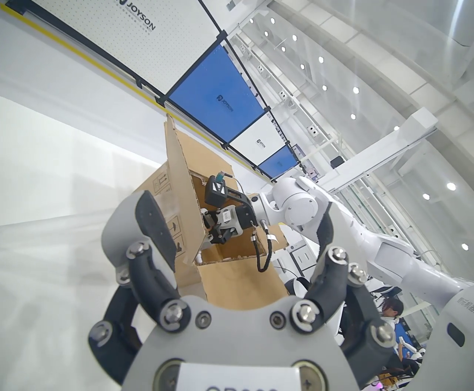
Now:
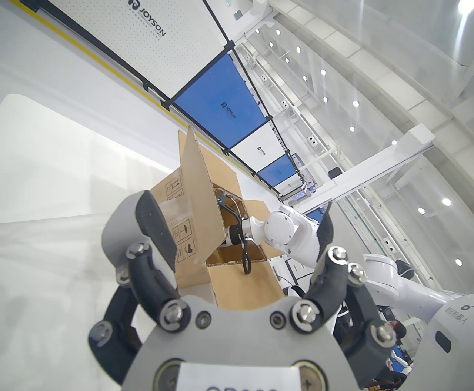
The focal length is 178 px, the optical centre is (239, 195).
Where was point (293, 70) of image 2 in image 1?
[290, 59]
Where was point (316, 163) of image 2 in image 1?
[317, 153]
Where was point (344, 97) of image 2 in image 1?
[344, 84]
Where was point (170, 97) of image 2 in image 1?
[164, 93]
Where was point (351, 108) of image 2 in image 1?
[351, 95]
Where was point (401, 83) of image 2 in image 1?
[401, 67]
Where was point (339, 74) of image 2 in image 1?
[337, 61]
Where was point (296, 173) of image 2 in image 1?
[297, 164]
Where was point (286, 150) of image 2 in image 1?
[286, 141]
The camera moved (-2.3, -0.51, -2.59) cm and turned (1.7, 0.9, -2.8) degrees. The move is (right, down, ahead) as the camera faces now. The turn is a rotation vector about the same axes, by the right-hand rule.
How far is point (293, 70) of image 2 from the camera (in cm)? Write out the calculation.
In image 1: (290, 59)
Lens distortion: too large to triangulate
Depth ≈ 663.1 cm
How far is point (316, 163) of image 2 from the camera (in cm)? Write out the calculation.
In image 1: (317, 153)
Lens distortion: small
Without the rotation = (317, 153) rotated by (-1.7, -0.9, 2.8) degrees = (315, 163)
Shift in x = 315 - 316 = -1 px, too small to triangulate
Depth ≈ 644.8 cm
